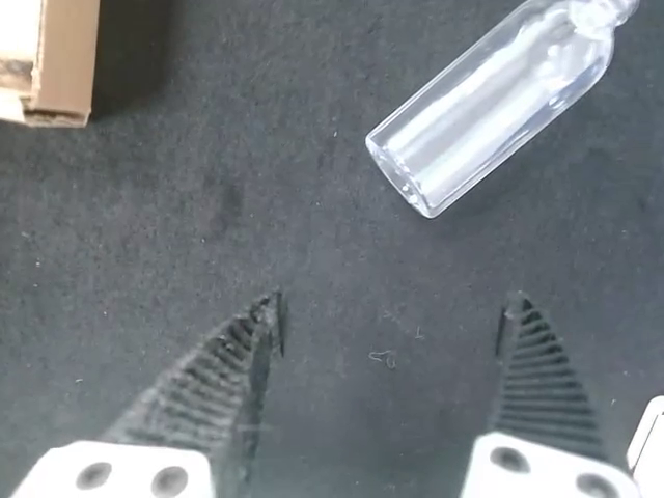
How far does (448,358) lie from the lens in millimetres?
231

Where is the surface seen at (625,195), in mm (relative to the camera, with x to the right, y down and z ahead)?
(136, -26, 224)

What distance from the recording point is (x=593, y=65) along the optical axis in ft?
0.65

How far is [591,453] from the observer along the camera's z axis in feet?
0.26

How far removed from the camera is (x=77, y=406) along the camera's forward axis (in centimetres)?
21.6

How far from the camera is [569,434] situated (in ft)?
0.27

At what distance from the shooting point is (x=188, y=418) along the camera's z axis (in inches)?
3.53

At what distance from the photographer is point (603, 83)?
8.35 inches

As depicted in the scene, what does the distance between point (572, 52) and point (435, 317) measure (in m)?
0.13

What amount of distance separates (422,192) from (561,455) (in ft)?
0.45

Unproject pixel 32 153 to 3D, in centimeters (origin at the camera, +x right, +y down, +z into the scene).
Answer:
(-12.7, -4.0, 19.3)

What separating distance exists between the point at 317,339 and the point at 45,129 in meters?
0.15

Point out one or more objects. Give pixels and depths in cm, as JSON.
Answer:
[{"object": "bare bottle", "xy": [497, 99], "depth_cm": 19.6}]

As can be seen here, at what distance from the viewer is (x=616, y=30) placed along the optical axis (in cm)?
20.9

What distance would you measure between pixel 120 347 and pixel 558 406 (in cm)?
18.7
